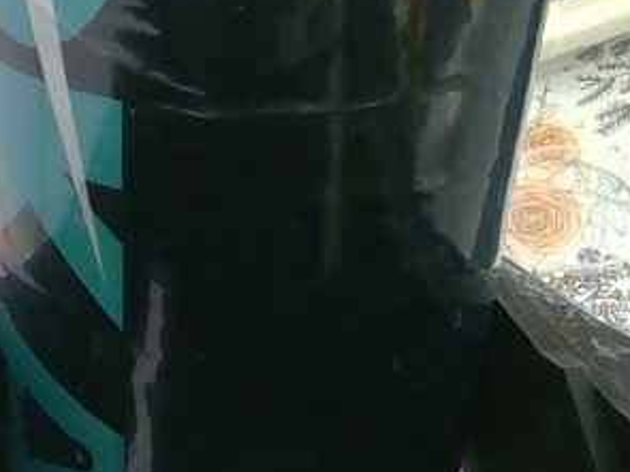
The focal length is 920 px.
From the camera's viewpoint, the farther of the point at (626, 253) and the point at (436, 114) is the point at (626, 253).
The depth at the point at (218, 408) is 9.5 cm.
The point at (210, 394) is at a depth of 9.4 cm.
Seen from the camera, the point at (359, 379) lies at a depth of 9.6 cm.
